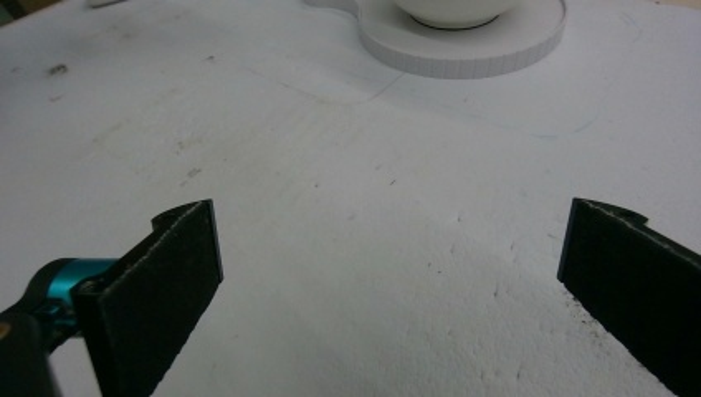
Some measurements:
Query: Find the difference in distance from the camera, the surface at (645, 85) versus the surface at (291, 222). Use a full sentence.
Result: The distance from the camera to the surface at (645, 85) exceeds that to the surface at (291, 222) by 3.7 cm.
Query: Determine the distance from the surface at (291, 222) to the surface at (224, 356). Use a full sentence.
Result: The real-world distance between the surface at (291, 222) and the surface at (224, 356) is approximately 7.2 cm.
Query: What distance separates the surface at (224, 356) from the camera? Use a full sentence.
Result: The camera sees the surface at (224, 356) at a depth of 15.4 cm.
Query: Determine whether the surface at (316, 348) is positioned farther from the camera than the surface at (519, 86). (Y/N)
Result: N
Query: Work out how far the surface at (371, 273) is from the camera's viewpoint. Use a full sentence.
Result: The surface at (371, 273) is at a depth of 17.1 cm.
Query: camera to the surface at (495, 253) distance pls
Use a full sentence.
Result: The range from the camera to the surface at (495, 253) is 17.0 cm.
